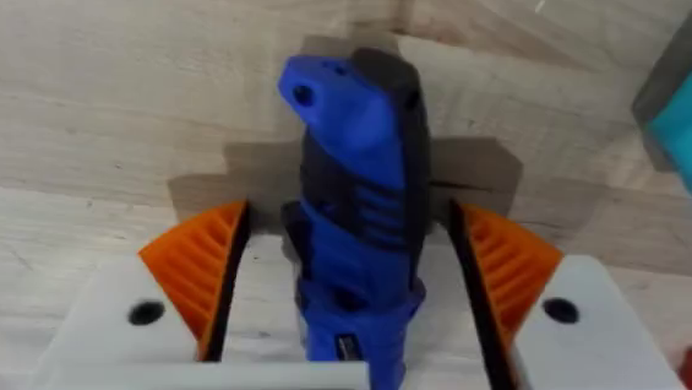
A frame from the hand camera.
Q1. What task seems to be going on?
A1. Picking up or placing a tool

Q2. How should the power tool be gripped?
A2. Close the fingers evenly on both sides of its body and hold it firmly so it doesn't twist.

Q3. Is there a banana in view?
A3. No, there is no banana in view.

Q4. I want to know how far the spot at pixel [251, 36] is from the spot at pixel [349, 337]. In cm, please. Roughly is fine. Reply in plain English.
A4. Measured point to point, the spot at pixel [251, 36] and the spot at pixel [349, 337] are 12 cm apart.

